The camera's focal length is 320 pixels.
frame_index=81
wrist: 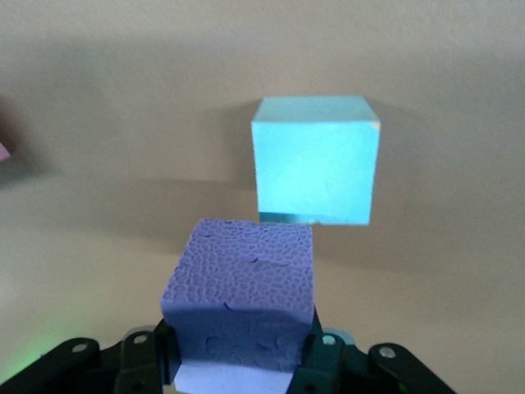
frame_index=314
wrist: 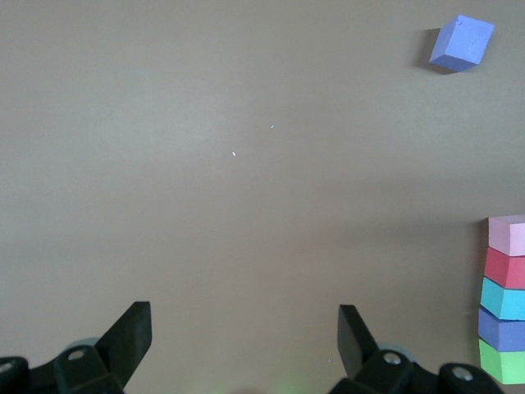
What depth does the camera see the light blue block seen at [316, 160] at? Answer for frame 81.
6.2 in
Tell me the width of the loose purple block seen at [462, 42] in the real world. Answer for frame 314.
3.1 in
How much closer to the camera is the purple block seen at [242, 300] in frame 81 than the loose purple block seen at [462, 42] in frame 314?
15.5 in
